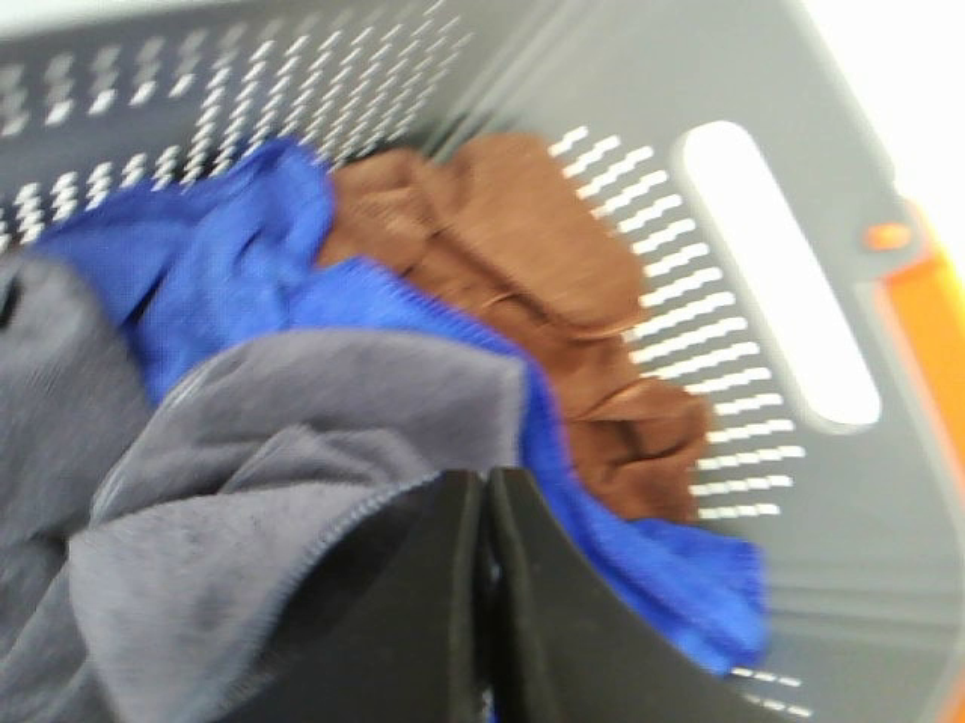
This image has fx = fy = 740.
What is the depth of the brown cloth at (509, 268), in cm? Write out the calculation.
Actual size ≈ 17.1 cm
Edges: (375, 155), (705, 434)
Apparent size = √((705 − 375)² + (434 − 155)²) = 432 px
Depth = focal length × actual size ÷ apparent size = 740 × 17.1 ÷ 432 = 29.3 cm
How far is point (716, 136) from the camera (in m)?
0.252
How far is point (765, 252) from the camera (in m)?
0.258
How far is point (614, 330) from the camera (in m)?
0.288
